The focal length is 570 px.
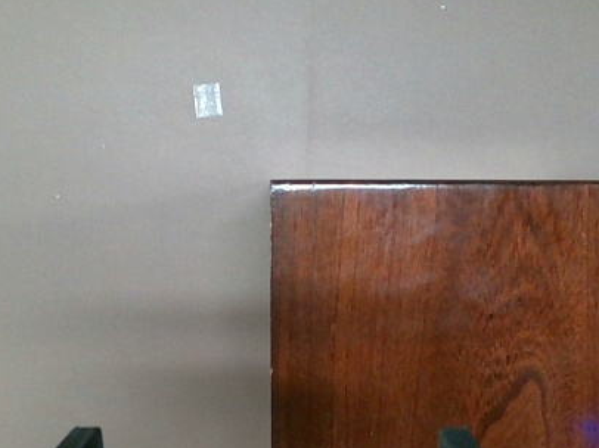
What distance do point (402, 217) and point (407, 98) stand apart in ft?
0.780

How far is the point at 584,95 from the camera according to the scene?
54.8cm

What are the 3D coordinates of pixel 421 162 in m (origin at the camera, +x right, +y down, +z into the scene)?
(0.113, -0.056, 0.545)

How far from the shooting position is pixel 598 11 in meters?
0.543

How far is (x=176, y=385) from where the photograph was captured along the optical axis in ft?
1.795

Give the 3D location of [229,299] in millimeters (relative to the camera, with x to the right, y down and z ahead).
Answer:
(-68, 73, 544)

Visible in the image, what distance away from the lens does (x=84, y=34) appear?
1.715 feet

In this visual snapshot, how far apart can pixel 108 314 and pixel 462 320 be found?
346 millimetres

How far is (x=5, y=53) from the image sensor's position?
20.49 inches

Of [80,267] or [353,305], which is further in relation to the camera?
[80,267]

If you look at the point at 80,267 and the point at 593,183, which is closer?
the point at 593,183

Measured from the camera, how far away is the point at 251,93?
53.3cm

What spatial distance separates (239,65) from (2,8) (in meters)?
0.222

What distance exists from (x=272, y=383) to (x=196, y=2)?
35.9 cm

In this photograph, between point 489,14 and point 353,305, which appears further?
point 489,14

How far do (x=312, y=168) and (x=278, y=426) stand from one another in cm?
26.7

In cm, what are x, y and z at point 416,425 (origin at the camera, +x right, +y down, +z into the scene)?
(7.1, 12.3, 34.4)

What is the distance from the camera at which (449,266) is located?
33.8cm

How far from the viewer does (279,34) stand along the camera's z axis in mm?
531

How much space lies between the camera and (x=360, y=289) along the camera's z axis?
1.102ft

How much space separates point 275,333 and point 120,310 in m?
0.260
